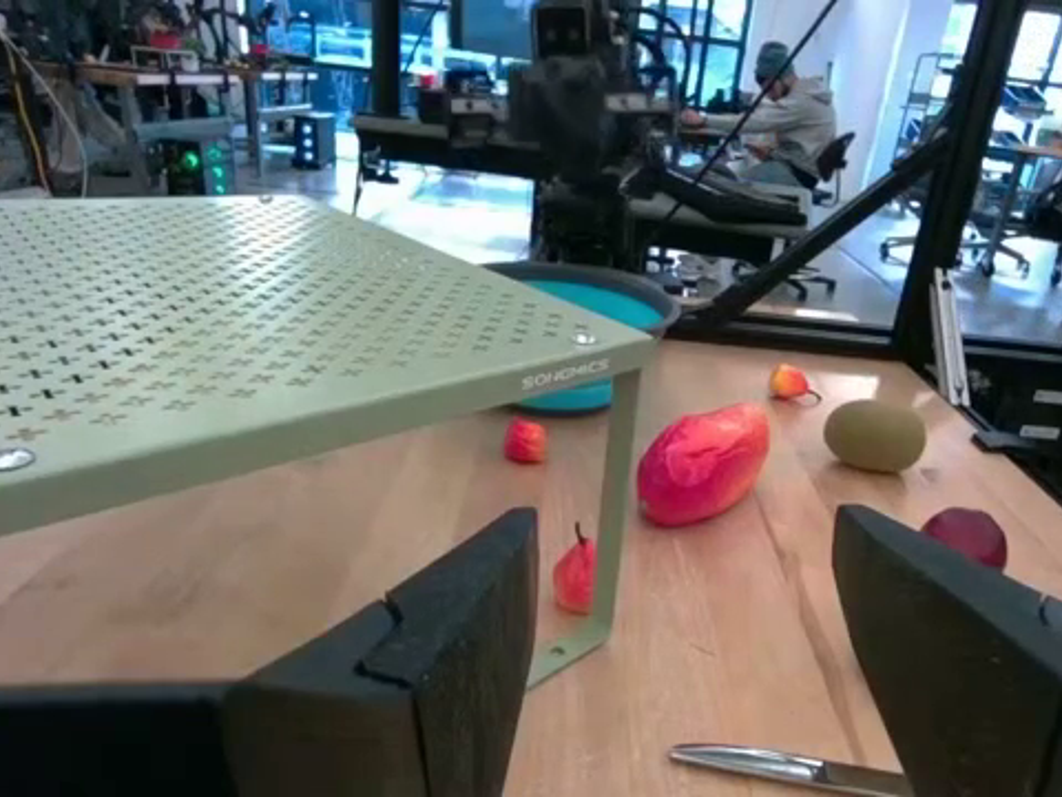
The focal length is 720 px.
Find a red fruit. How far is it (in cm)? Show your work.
Location: (702, 463)
Opposite edges: (693, 417), (716, 514)
Size in the image = √((716 - 693)² + (514 - 417)²) = 100 px
True size ≈ 6.1 cm
Distance = focal length × true size / size in the image = 720 × 6.1 / 100 = 43.9 cm
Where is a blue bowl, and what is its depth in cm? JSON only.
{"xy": [622, 297], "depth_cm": 69.9}
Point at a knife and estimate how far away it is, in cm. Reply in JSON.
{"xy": [766, 762], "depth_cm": 28.2}
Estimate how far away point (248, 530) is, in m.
0.386
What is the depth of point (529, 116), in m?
0.521
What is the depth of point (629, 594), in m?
0.373
